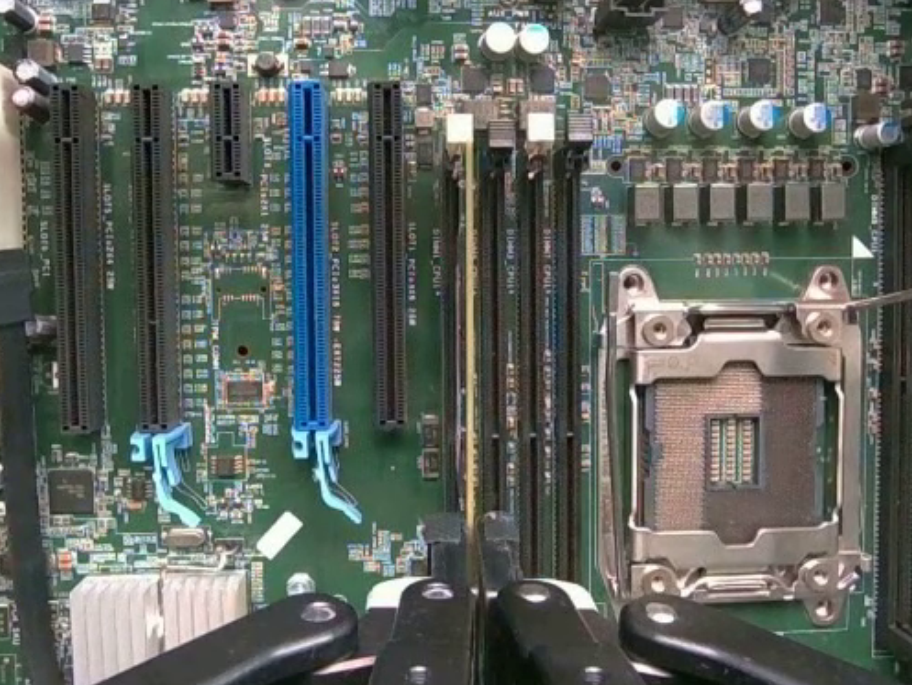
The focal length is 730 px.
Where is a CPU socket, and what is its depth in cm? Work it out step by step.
Position in the image: (731, 410)
Edges: (731, 302), (731, 601)
Size in the image = 601 - 302 = 299 px
True size ≈ 8.3 cm
Distance from the camera = focal length · true size / size in the image = 730 · 8.3 / 299 = 20.3 cm
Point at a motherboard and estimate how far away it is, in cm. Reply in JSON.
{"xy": [417, 226], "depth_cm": 19.7}
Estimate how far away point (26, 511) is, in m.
0.187
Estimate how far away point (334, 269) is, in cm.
19.6
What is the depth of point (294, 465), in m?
0.197
